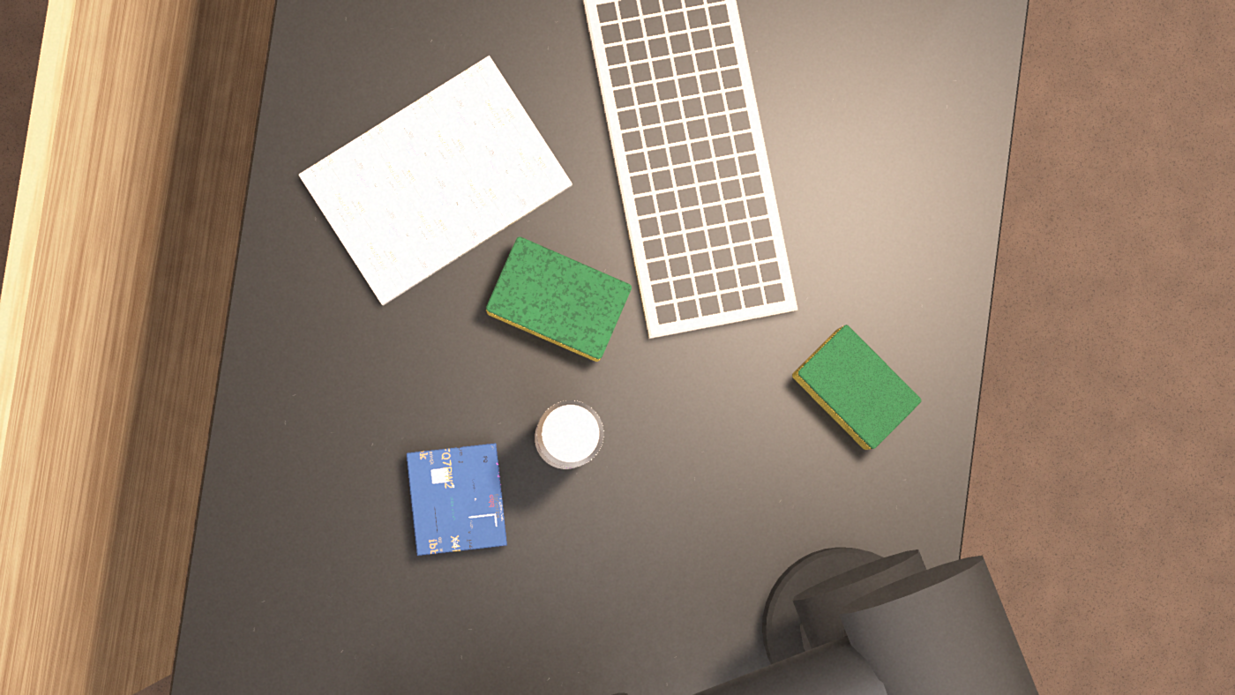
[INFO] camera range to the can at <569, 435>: 1.62 metres
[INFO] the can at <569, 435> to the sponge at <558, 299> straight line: 0.15 metres
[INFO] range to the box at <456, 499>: 1.71 metres
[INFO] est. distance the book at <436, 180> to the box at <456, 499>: 0.27 metres
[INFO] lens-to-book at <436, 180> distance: 1.75 metres
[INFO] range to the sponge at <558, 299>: 1.72 metres
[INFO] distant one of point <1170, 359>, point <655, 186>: point <1170, 359>
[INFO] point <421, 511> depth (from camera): 1.71 metres
